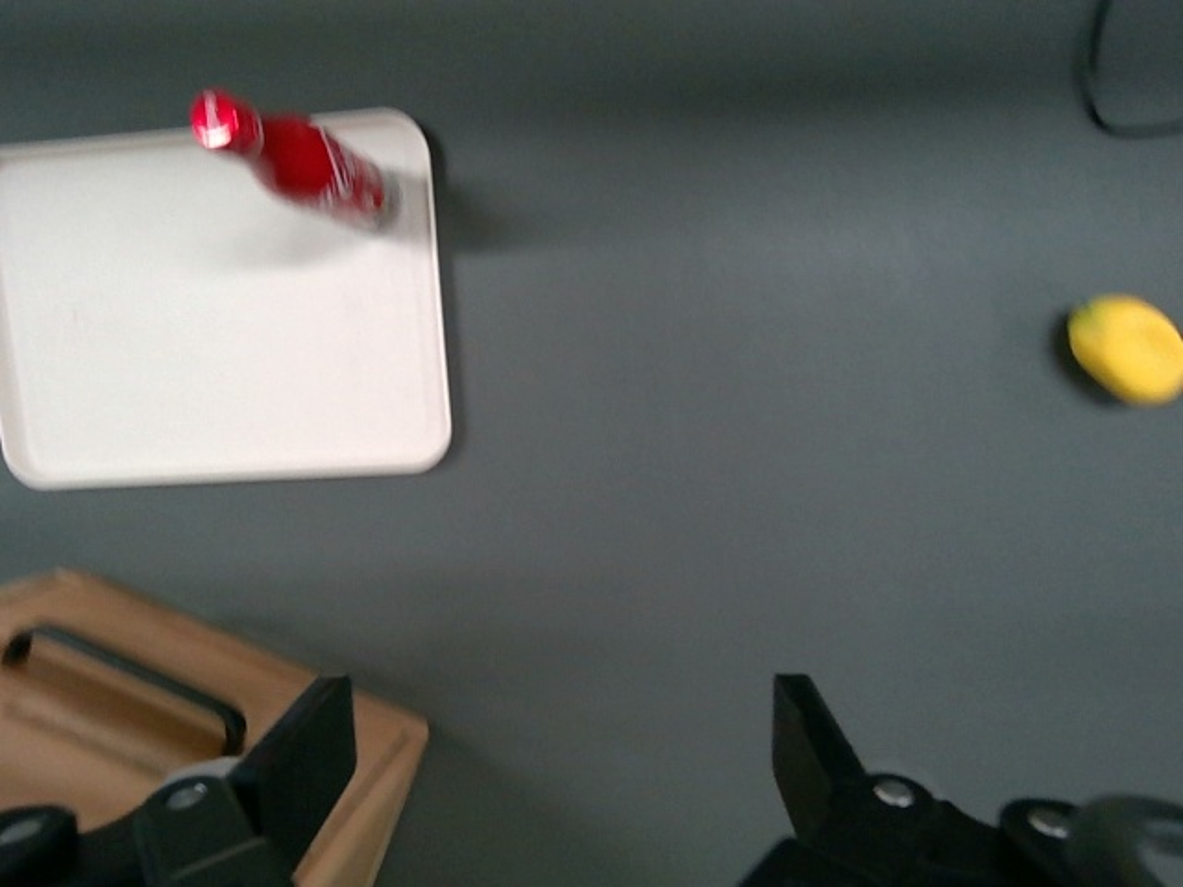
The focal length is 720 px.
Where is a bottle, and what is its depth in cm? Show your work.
Location: (298, 161)
Edges: (271, 191), (315, 125)
Size in the image = sqrt((315 - 271)^2 + (191 - 125)^2) = 79 px
Physical size ≈ 4.9 cm
Distance = focal length * physical size / size in the image = 720 * 4.9 / 79 = 44.7 cm
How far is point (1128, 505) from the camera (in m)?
0.524
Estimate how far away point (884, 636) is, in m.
0.548
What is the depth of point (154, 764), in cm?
43.8
